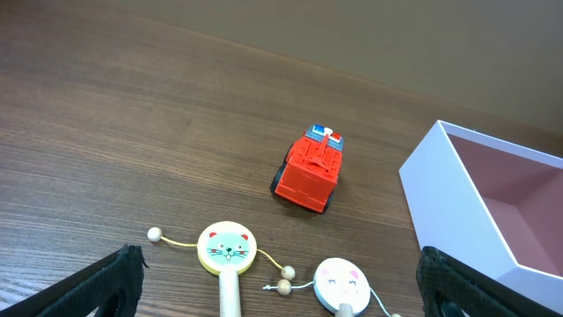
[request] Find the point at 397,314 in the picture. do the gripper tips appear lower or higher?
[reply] Higher.
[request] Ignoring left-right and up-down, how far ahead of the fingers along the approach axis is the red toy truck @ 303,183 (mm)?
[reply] 155 millimetres.
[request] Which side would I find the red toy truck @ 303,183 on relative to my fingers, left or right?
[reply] Right.
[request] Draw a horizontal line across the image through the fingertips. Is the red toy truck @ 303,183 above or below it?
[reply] Above.
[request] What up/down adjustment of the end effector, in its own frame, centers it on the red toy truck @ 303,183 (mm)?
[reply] 63 millimetres down.
